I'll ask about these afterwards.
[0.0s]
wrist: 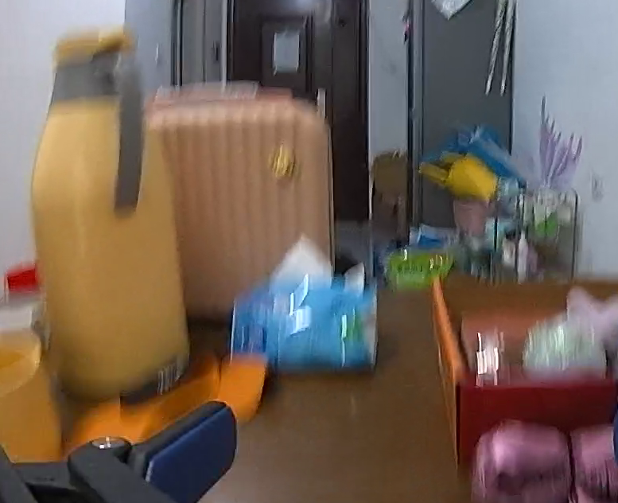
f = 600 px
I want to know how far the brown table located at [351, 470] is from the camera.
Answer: 0.38m
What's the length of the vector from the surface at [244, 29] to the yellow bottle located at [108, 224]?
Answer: 4.64m
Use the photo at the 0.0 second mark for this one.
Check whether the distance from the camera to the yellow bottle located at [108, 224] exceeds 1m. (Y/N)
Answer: N
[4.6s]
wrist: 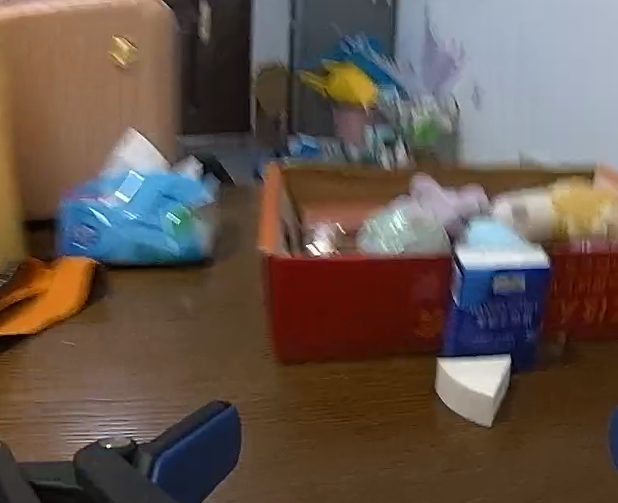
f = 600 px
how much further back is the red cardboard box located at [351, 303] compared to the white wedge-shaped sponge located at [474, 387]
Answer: 0.05m
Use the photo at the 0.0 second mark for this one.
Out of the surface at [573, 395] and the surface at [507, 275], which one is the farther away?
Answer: The surface at [507, 275]
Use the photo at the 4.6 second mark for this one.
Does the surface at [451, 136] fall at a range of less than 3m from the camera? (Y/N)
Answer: Y
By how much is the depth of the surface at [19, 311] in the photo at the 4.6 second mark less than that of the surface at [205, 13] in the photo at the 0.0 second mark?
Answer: 3.77m
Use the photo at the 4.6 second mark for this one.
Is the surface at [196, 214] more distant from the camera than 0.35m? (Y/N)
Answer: Y
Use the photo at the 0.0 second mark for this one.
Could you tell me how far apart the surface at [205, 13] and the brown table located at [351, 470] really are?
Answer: 4.35m
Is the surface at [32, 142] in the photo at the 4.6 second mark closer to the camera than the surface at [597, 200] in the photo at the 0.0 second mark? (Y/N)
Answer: Y
